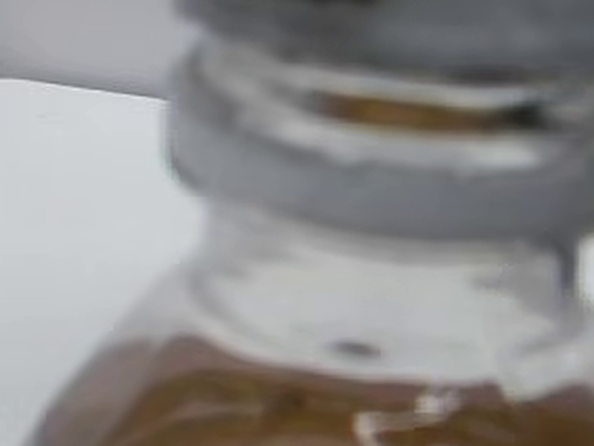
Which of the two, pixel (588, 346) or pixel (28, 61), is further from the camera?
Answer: pixel (28, 61)
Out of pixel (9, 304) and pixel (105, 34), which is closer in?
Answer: pixel (9, 304)
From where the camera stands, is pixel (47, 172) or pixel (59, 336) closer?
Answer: pixel (59, 336)
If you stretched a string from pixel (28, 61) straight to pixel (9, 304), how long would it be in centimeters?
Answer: 30.5 cm
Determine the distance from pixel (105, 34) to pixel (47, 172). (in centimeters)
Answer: 15.2 cm
